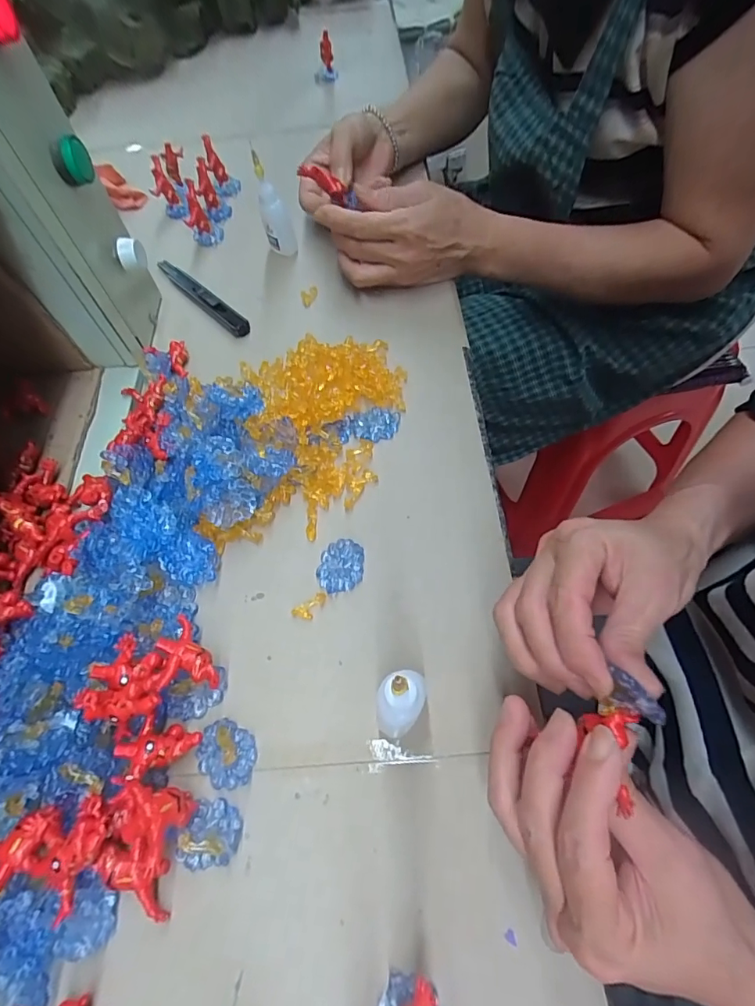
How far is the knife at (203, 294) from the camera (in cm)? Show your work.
Opposite edges: (158, 262), (248, 335)
Physical size parallel to the image plane: about 11.4 cm
Apparent size = sqrt((248 - 158)^2 + (335 - 262)^2) = 116 px
Focal length: about 470 px
Distance = focal length * physical size / apparent size = 470 * 11.4 / 116 = 46.2 cm
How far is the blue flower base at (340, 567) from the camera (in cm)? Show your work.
Opposite edges: (339, 539), (339, 593)
Physical size parallel to the image plane: about 3.7 cm
Apparent size = 593 - 539 = 54 px
Distance = focal length * physical size / apparent size = 470 * 3.7 / 54 = 32.2 cm
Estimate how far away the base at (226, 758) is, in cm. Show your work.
Opposite edges: (226, 718), (226, 790)
Physical size parallel to the image plane: about 4.1 cm
Apparent size = 790 - 718 = 72 px
Distance = focal length * physical size / apparent size = 470 * 4.1 / 72 = 26.8 cm
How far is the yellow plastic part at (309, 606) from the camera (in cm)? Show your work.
Opposite edges: (293, 617), (327, 594)
Physical size parallel to the image plane: about 2.7 cm
Apparent size = sqrt((327 - 293)^2 + (617 - 594)^2) = 41 px
Distance = focal length * physical size / apparent size = 470 * 2.7 / 41 = 31.0 cm
